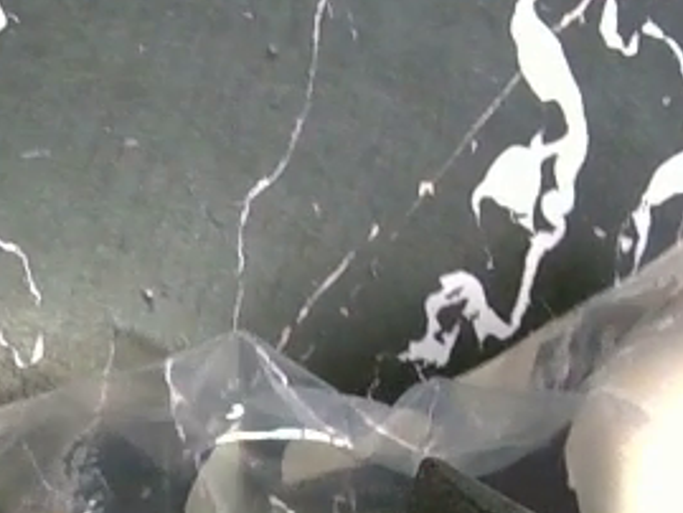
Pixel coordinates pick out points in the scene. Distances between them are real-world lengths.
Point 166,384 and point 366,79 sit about 7.4 cm from each other.
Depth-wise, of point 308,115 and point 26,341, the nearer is point 26,341.
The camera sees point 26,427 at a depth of 16.6 cm.
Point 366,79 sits 20.6 cm from the camera.
